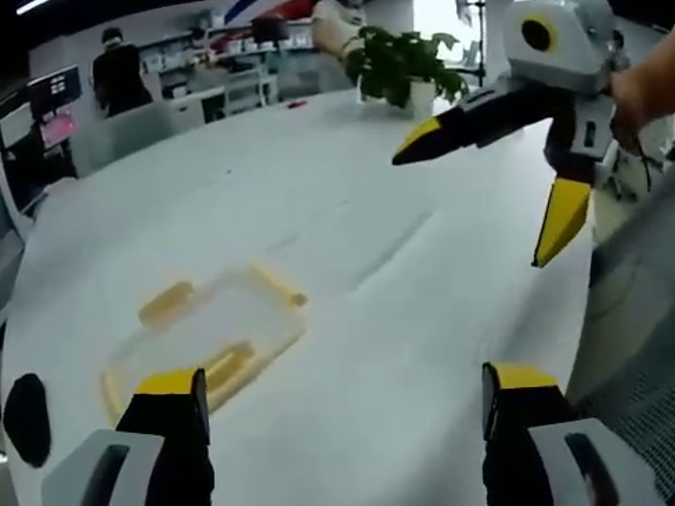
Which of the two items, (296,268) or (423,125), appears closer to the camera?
(423,125)

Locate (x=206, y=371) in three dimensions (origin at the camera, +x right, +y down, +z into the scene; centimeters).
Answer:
(-8.7, 8.0, 17.2)

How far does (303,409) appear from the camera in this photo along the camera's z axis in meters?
0.182

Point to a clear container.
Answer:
[206, 335]

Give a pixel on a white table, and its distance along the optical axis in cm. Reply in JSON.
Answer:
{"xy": [352, 246], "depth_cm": 32.3}

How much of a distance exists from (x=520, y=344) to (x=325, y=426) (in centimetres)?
16.5

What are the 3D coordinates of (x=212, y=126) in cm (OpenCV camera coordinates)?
(-47.5, -46.7, 95.9)

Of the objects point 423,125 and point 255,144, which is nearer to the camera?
point 423,125

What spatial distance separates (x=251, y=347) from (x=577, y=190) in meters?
0.229

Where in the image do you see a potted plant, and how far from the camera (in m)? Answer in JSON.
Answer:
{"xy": [407, 67], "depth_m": 0.670}

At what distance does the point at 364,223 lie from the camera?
0.359m

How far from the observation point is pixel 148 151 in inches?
32.19

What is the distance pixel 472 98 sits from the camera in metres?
0.196

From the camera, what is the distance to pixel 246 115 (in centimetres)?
103.5

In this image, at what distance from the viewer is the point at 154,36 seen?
3081 millimetres

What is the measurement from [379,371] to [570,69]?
254mm

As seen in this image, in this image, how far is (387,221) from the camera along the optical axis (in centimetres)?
35.8

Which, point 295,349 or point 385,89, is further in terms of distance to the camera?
point 385,89

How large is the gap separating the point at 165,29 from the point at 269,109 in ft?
14.697

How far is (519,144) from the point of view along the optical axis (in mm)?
595
